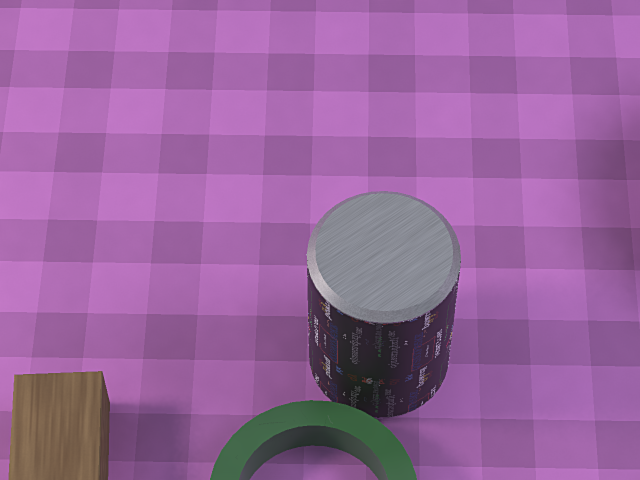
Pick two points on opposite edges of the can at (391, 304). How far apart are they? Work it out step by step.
Actual size: about 7.2 cm
Edge pixels: (308, 304), (455, 304)
Size in pixels = 455 - 308 = 147 px
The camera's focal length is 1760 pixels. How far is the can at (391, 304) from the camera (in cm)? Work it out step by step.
Depth = focal length * actual size / size in pixels = 1760 * 7.2 / 147 = 86.2 cm
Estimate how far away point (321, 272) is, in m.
0.83
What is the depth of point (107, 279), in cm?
96.0
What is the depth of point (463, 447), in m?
0.91
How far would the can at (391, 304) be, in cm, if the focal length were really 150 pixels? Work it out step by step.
Depth = focal length * actual size / size in pixels = 150 * 7.2 / 147 = 7.3 cm
